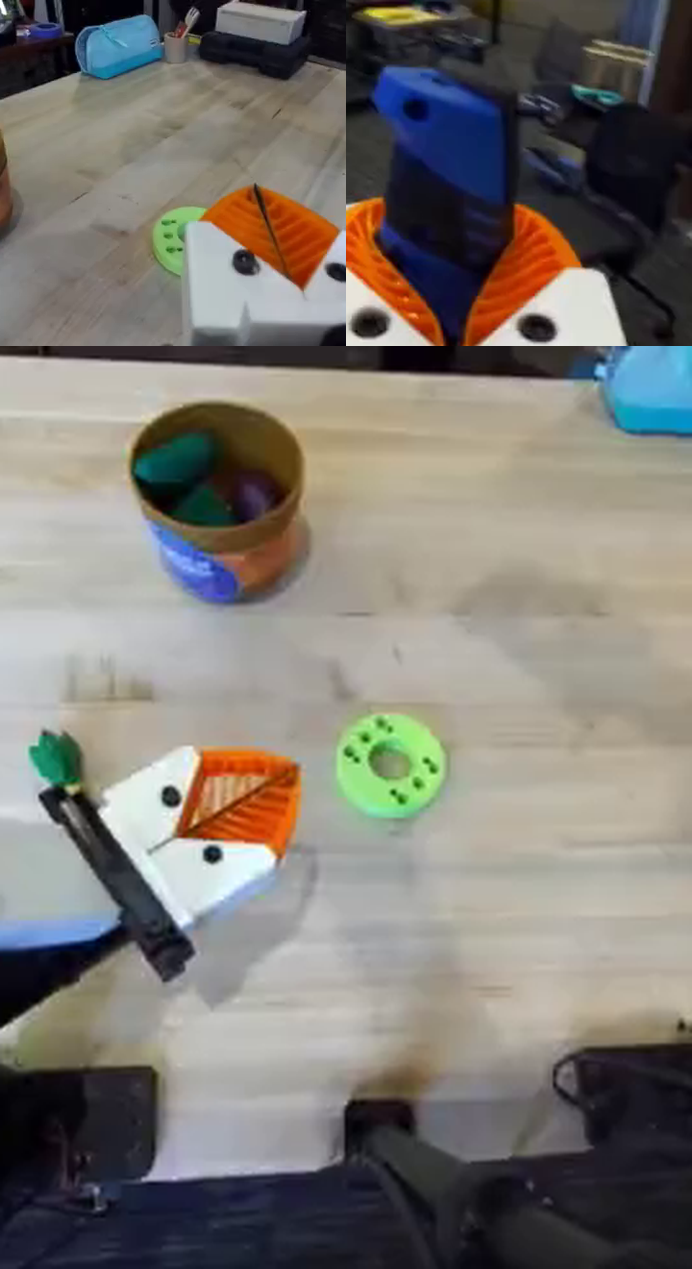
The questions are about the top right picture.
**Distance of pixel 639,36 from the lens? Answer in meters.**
That's 2.844 m.

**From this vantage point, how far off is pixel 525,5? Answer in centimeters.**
Looks like 424.0 cm.

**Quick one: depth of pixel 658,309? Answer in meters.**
2.408 m from the camera.

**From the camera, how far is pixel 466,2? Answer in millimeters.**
The depth is 4582 mm.

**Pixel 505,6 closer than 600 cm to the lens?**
Yes

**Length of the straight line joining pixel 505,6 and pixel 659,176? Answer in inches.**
They're about 113.2 in apart.

